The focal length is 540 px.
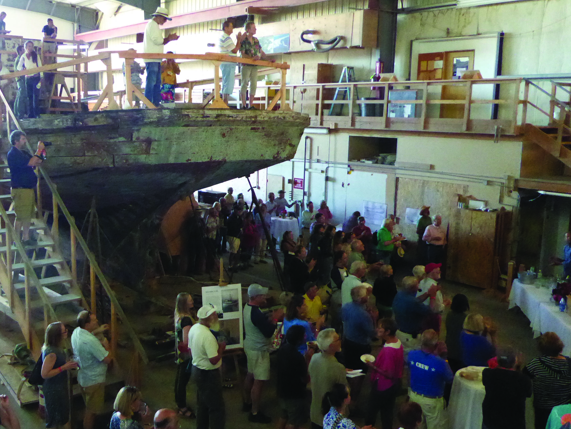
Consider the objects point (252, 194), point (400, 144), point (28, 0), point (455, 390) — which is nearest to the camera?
point (455, 390)

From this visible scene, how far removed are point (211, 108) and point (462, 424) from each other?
223 inches

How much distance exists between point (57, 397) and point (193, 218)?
24.7 ft

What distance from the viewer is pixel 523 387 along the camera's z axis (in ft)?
16.2

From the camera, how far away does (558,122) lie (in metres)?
11.6

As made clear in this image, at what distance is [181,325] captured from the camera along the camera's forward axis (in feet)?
21.1

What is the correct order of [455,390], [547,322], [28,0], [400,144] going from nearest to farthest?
1. [455,390]
2. [547,322]
3. [400,144]
4. [28,0]

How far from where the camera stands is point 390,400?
5856 millimetres

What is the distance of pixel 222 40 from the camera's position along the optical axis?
8501 mm

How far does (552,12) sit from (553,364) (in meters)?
10.4

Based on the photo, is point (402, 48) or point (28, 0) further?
point (28, 0)

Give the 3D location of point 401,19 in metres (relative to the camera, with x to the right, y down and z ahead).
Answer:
(3.46, -5.81, 16.09)

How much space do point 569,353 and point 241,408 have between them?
483 centimetres

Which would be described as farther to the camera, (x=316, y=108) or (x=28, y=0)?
(x=28, y=0)

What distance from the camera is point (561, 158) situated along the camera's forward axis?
37.5 feet

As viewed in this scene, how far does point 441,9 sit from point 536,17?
267 cm

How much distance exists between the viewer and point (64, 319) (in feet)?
23.4

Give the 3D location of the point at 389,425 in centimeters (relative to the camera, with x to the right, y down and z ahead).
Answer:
(115, 233, 599)

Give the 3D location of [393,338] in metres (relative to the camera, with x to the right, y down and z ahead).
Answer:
(1.15, 1.32, 5.78)

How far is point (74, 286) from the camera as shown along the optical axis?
24.9 feet

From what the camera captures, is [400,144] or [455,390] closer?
[455,390]

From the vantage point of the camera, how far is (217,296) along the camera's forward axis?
7321 millimetres

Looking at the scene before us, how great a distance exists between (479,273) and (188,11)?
1622 centimetres
